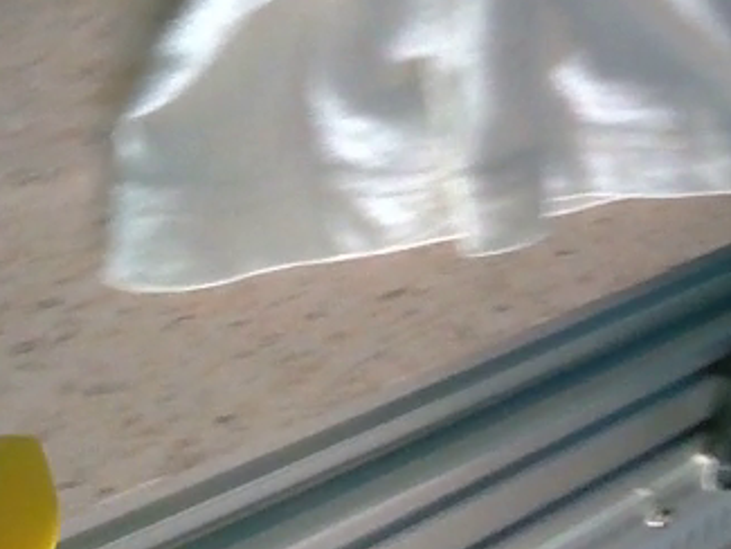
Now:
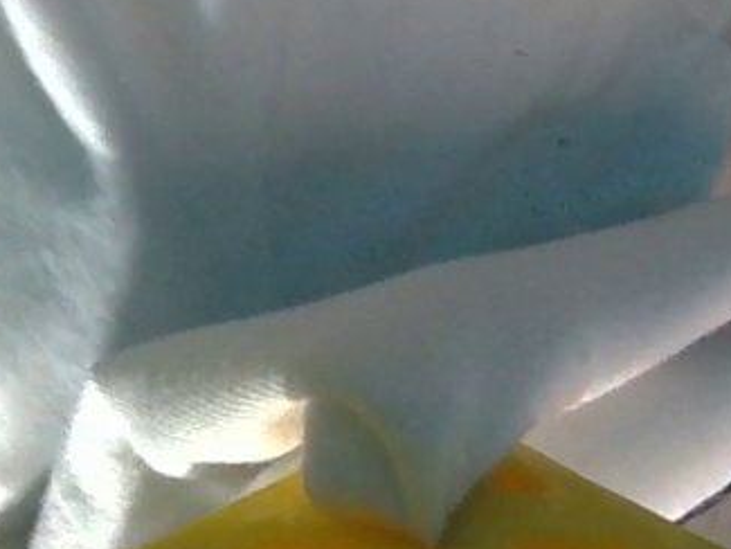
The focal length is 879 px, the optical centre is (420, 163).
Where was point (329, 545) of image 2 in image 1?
on the gripper
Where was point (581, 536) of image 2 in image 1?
on the gripper
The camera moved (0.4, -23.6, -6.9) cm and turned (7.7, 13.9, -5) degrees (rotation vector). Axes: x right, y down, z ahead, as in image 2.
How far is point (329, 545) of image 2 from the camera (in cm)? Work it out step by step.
Match in image 1: it moves with the camera, so can't triangulate
Estimated depth: about 7.0 cm
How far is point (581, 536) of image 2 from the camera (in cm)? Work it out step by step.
Match in image 1: it moves with the camera, so can't triangulate
Estimated depth: about 7.0 cm
